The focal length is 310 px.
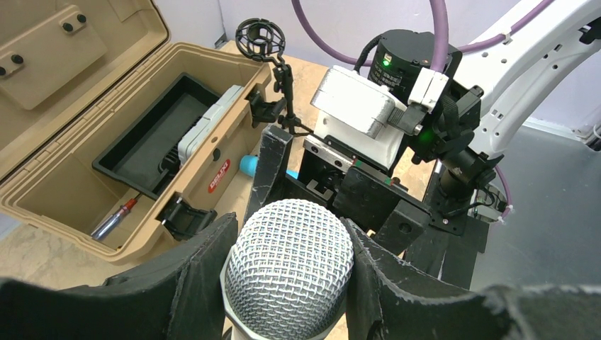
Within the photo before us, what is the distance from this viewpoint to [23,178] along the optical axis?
1.490 feet

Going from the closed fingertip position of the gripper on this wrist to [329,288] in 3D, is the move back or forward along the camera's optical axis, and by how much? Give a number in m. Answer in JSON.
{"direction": "back", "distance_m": 0.051}

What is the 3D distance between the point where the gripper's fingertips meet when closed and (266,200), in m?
0.08

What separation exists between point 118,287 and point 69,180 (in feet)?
1.86

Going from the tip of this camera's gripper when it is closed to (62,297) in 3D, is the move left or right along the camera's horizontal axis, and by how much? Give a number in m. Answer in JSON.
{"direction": "left", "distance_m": 0.025}

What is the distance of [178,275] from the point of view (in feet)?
0.26

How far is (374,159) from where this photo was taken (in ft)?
0.67

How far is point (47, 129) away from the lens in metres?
0.49

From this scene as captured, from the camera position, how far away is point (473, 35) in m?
0.67

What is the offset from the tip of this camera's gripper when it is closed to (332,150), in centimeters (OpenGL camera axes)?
(2.7, 3.9, -6.2)

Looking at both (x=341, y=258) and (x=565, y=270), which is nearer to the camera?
(x=341, y=258)

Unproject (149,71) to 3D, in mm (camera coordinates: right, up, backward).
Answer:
(-313, 204, -607)

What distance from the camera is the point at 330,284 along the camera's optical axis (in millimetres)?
98

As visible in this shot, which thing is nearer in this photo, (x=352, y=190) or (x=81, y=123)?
(x=352, y=190)

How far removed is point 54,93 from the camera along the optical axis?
0.50 meters

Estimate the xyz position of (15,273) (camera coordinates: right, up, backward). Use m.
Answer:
(-0.526, -0.184, -0.549)

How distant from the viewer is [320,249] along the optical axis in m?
0.10

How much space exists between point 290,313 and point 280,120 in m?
0.59

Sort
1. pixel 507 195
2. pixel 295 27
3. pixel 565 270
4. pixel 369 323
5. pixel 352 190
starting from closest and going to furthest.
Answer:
pixel 369 323
pixel 352 190
pixel 565 270
pixel 507 195
pixel 295 27

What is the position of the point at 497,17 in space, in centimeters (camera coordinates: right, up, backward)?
(39.7, 32.1, -62.3)

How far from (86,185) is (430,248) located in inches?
24.73

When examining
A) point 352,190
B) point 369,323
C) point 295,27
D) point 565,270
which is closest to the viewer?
point 369,323

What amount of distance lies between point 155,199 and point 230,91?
0.812ft

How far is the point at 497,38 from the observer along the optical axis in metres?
0.29

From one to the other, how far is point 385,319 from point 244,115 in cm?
50.9

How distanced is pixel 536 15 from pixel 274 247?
34.3 centimetres

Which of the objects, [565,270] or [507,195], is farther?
[507,195]
